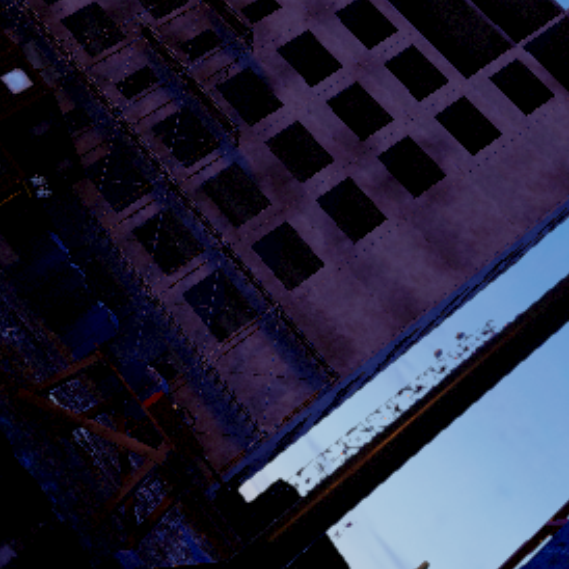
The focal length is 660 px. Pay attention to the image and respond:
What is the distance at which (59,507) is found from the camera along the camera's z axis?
5028mm

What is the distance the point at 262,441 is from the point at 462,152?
1769 cm

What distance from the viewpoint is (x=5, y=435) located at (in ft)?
16.0

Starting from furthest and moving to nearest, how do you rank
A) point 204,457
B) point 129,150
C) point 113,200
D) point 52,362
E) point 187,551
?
point 113,200 > point 129,150 > point 204,457 > point 52,362 > point 187,551

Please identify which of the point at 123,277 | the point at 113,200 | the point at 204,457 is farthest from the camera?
the point at 113,200

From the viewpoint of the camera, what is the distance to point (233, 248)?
31.3 meters

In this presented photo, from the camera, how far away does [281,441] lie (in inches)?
1409

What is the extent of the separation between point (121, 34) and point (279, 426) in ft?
76.8

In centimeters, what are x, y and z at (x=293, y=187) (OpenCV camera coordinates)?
(43, -461, 3274)

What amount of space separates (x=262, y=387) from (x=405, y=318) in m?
7.40

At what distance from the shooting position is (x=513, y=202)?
33447 millimetres

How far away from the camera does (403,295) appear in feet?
102

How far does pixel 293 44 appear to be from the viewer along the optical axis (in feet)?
122

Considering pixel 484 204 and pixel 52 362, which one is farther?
pixel 484 204

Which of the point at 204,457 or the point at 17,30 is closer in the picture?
the point at 204,457

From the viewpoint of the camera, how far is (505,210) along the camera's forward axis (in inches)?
1308

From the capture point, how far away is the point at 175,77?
34165mm

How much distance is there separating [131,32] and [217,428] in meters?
21.1

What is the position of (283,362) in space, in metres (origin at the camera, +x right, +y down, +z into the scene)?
(-0.07, 3.56, 29.56)

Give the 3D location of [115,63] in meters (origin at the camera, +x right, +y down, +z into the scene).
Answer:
(-8.68, -11.19, 34.47)

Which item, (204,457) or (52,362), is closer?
(52,362)

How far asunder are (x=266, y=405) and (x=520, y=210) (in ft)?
52.3

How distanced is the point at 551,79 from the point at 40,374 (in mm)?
33794
